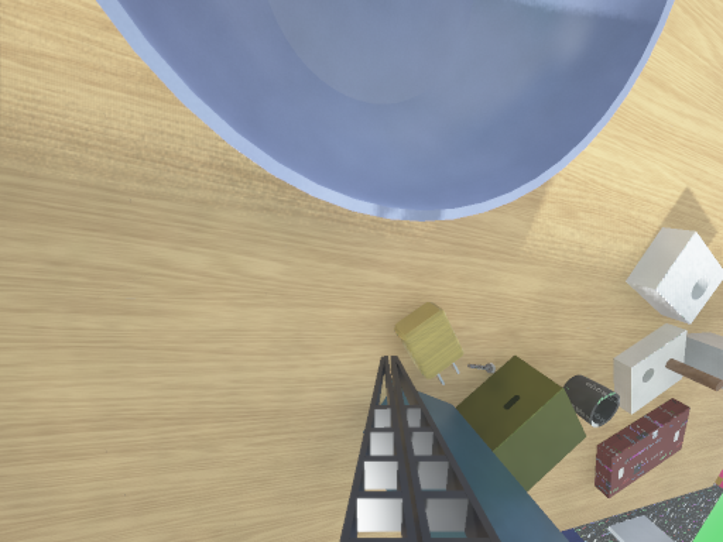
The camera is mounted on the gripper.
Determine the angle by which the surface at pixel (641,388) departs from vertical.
89°
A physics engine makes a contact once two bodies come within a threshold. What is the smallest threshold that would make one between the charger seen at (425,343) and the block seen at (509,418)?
4 centimeters
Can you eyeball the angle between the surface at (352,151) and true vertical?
53°
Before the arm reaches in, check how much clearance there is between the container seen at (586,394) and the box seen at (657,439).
9 centimeters
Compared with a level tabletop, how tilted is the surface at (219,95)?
59°
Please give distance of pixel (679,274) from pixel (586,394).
12 centimeters
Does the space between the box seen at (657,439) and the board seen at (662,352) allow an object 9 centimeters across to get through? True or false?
false
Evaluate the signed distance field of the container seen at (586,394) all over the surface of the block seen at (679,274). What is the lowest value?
9 centimeters
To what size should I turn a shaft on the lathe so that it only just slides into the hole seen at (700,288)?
2 centimeters
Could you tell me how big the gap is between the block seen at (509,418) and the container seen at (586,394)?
2 centimeters
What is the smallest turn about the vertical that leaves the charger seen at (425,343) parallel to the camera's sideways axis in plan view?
60°
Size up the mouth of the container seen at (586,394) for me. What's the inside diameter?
3 centimeters
